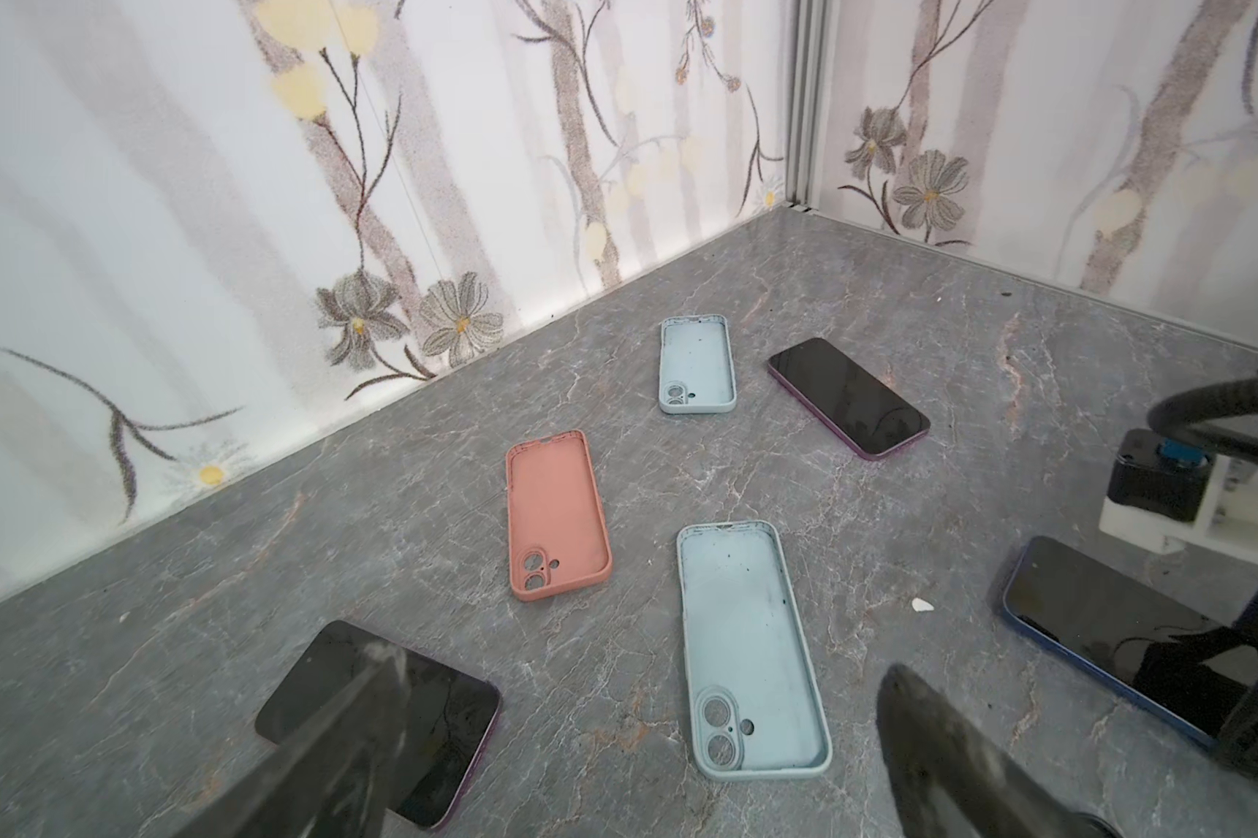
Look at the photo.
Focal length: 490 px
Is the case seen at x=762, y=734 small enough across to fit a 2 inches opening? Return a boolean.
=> false
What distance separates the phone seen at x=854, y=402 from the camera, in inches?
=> 17.5 inches
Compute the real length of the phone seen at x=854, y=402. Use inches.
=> 5.6 inches
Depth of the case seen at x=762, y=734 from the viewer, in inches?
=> 10.8 inches
